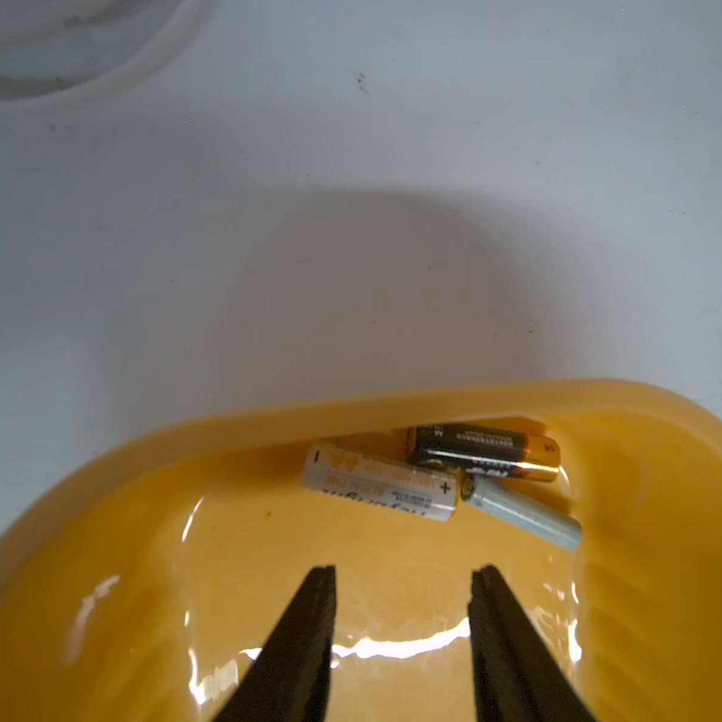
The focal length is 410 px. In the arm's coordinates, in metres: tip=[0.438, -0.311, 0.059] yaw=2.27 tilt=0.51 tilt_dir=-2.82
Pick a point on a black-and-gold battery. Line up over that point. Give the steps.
Black-and-gold battery: pixel (490, 452)
Where the gripper would land: (382, 516)
Offset right in the image ≈ 0.033 m
Offset up in the image ≈ 0.021 m
Image right, in the arm's axes = (cos(yaw), sin(yaw)) = (cos(2.27), sin(2.27)) = (-0.644, 0.765)
Image up, in the arm's axes = (-sin(yaw), cos(yaw)) = (-0.765, -0.644)
Move = offset right * image right + offset up * image up = 0.033 * (-0.644, 0.765) + 0.021 * (-0.765, -0.644) = (-0.037, 0.012) m
Goal = tip + move = (0.438, -0.311) + (-0.037, 0.012) = (0.401, -0.299) m
Length of the move = sqrt((-0.037)^2 + 0.012^2) = 0.039 m
Lined up before the move (within 0.02 m)? 0.039 >= 0.02, so no
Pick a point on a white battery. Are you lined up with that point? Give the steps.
White battery: pixel (341, 472)
Where the gripper would land: (382, 516)
Offset right in the image ≈ -0.014 m
Offset up in the image ≈ 0.018 m
Image right, in the arm's axes = (cos(yaw), sin(yaw)) = (cos(2.27), sin(2.27)) = (-0.644, 0.765)
Image up, in the arm's axes = (-sin(yaw), cos(yaw)) = (-0.765, -0.644)
Move = offset right * image right + offset up * image up = -0.014 * (-0.644, 0.765) + 0.018 * (-0.765, -0.644) = (-0.005, -0.022) m
Goal = tip + move = (0.438, -0.311) + (-0.005, -0.022) = (0.433, -0.333) m
Length of the move = sqrt((-0.005)^2 + (-0.022)^2) = 0.023 m
Lined up (within 0.02 m)? 0.023 >= 0.02, so no
